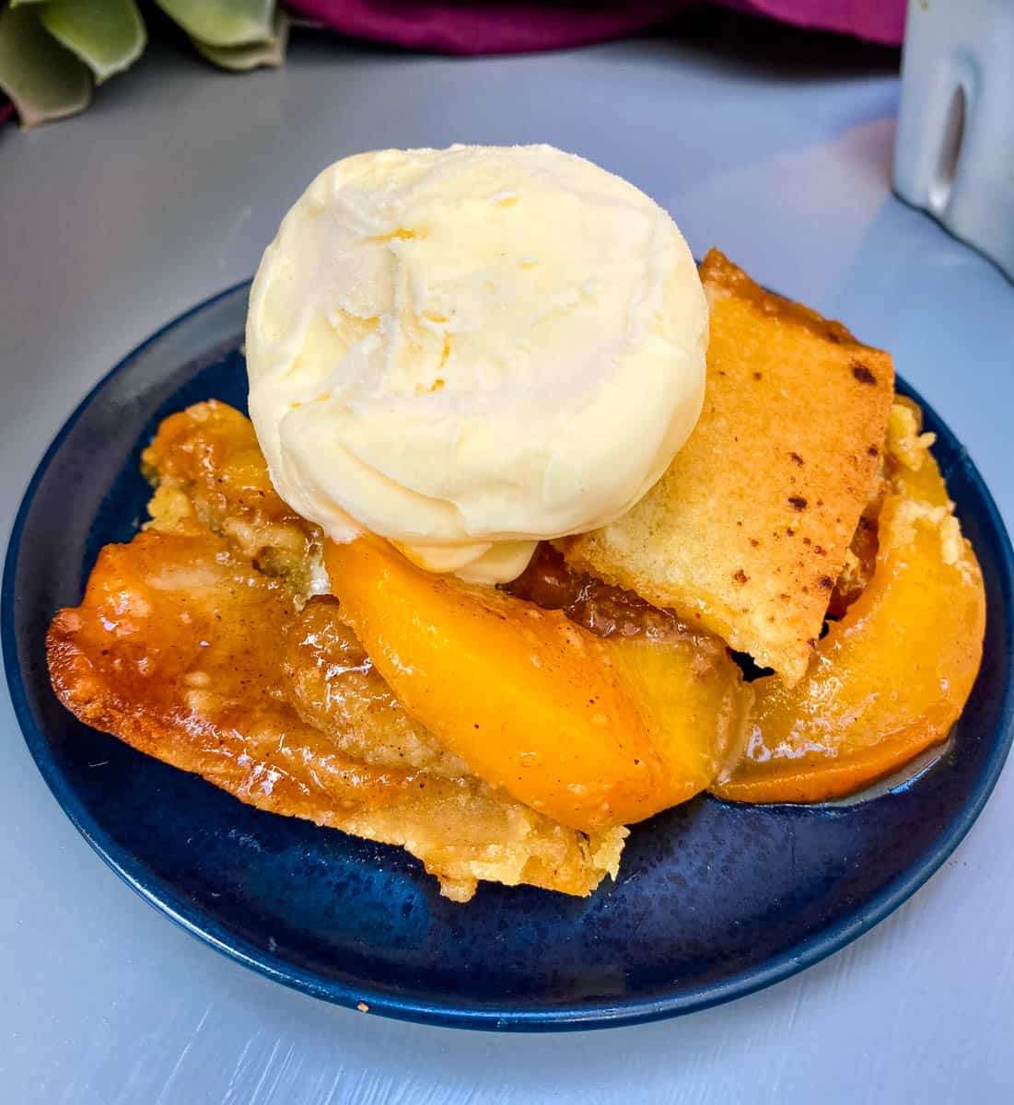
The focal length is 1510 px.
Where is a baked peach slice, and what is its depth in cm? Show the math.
Pixel: (543, 692)
Edges: (335, 593), (716, 769)
Size in the image = sqrt((716 - 335)^2 + (769 - 593)^2) = 420 px
Physical size: about 5.9 cm
Distance from the camera = focal length * physical size / size in the image = 1510 * 5.9 / 420 = 21.2 cm
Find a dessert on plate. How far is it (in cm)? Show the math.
Pixel: (525, 537)
Edges: (107, 551), (962, 537)
Size in the image = sqrt((962 - 107)^2 + (551 - 537)^2) = 855 px
Physical size: about 12.3 cm
Distance from the camera = focal length * physical size / size in the image = 1510 * 12.3 / 855 = 21.7 cm
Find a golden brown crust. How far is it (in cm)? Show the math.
Pixel: (259, 729)
Edges: (87, 592), (590, 889)
Size in the image = sqrt((590 - 87)^2 + (889 - 592)^2) = 584 px
Physical size: about 8.6 cm
Distance from the camera = focal length * physical size / size in the image = 1510 * 8.6 / 584 = 22.2 cm
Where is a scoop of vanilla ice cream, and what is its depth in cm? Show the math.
Pixel: (472, 352)
Edges: (250, 385), (707, 315)
Size in the image = sqrt((707 - 250)^2 + (385 - 315)^2) = 462 px
Physical size: about 6.3 cm
Distance from the camera = focal length * physical size / size in the image = 1510 * 6.3 / 462 = 20.6 cm
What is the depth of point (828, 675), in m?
0.23
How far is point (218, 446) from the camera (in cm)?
25.1
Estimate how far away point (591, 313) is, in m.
0.21
